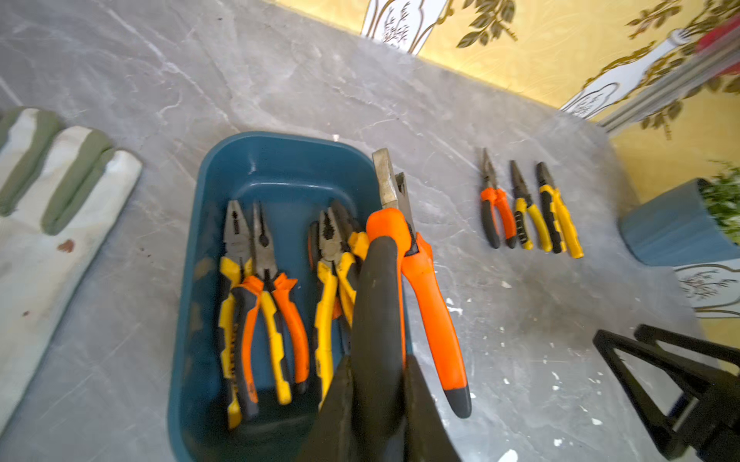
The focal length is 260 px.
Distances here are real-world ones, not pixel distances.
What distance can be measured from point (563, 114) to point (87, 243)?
33.27 inches

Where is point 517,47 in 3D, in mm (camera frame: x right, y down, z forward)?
(295, -335, 525)

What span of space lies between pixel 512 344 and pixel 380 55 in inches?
18.31

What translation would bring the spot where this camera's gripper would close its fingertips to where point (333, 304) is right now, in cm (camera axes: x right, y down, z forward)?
(-3.5, 1.8, 13.7)

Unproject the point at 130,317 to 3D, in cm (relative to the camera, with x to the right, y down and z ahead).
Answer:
(-19.2, 7.0, 20.4)

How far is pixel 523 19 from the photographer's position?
0.48 metres

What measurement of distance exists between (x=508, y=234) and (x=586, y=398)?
0.22 m

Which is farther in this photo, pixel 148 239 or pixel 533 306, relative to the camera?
pixel 533 306

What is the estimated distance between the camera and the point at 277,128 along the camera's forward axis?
1.044 ft

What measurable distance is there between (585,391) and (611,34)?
622 mm

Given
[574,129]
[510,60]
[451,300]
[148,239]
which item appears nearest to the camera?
[148,239]

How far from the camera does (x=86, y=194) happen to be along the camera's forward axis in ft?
0.71

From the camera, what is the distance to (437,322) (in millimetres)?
130

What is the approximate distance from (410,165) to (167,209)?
0.29 meters

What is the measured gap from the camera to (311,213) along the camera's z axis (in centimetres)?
28.8

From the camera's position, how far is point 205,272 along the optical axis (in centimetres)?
20.4

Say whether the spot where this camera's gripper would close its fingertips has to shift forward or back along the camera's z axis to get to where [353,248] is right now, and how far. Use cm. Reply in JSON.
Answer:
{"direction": "forward", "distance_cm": 15.3}

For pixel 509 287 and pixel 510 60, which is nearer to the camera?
pixel 509 287

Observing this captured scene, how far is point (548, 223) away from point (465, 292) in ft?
0.71

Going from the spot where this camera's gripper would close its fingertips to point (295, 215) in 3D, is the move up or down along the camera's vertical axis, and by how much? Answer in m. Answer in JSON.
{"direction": "up", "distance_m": 0.058}

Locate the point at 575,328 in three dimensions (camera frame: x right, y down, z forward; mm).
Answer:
(294, 144, 375)

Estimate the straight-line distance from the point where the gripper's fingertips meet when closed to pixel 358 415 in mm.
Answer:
22

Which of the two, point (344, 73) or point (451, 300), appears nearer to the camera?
point (451, 300)

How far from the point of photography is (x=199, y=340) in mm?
187

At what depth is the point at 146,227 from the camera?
9.05 inches

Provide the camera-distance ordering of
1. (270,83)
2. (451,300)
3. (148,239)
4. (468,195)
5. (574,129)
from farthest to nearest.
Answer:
(574,129)
(468,195)
(270,83)
(451,300)
(148,239)

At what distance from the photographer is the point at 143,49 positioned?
293mm
